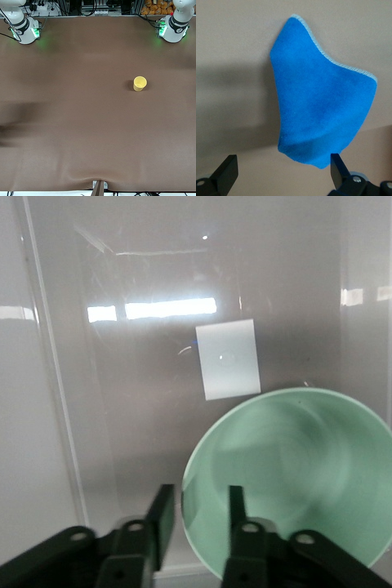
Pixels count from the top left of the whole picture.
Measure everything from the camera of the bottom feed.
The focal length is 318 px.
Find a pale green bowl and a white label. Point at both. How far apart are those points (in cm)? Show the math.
Pale green bowl: at (308, 474), depth ~ 21.4 cm
White label: at (230, 358), depth ~ 19.6 cm
Gap across the image ~ 9.3 cm
Depth gap = 21.4 - 19.6 = 1.8 cm
Straight-line distance = sqrt(gap across the image**2 + depth gap**2) = sqrt(9.3**2 + 1.8**2) = 9.5 cm
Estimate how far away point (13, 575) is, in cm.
9.0
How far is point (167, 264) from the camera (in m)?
0.184
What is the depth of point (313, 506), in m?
0.212
